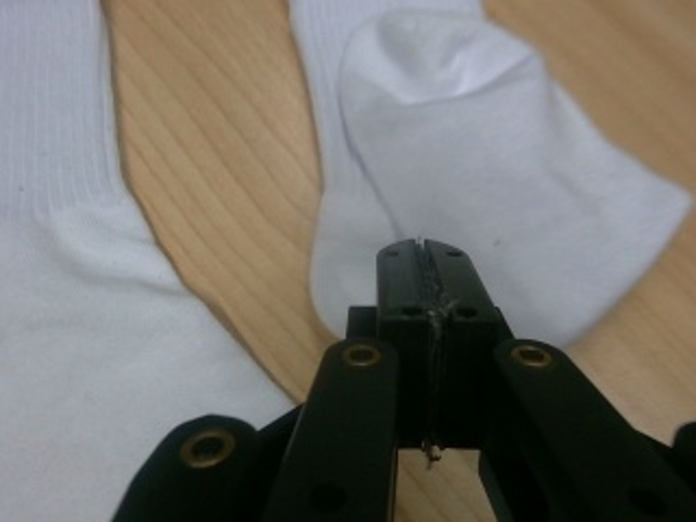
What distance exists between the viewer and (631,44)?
17.8 centimetres

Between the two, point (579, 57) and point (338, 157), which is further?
point (579, 57)

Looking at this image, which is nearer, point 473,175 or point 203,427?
point 203,427

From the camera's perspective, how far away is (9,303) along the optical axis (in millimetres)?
129

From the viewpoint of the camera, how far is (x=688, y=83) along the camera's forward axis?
0.17 metres

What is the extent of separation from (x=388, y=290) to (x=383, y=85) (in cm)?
9.0

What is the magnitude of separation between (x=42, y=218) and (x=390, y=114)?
106mm

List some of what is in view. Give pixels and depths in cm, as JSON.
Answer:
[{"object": "folded sock", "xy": [477, 153], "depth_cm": 14.2}, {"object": "long sock", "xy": [7, 218], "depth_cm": 13.7}]

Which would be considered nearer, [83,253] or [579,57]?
[83,253]

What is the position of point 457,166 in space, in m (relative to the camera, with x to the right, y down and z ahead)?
(0.032, -0.027, 0.135)

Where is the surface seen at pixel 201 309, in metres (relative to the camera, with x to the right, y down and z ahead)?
(-0.040, 0.013, 0.132)

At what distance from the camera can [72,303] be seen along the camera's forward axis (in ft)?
0.43

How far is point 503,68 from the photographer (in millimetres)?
150

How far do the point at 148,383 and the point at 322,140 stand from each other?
8.8 centimetres

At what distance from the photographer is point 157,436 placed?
121 mm

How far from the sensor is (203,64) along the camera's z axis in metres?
0.16

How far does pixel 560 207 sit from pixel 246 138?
3.93 inches

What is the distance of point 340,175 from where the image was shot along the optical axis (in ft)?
0.49
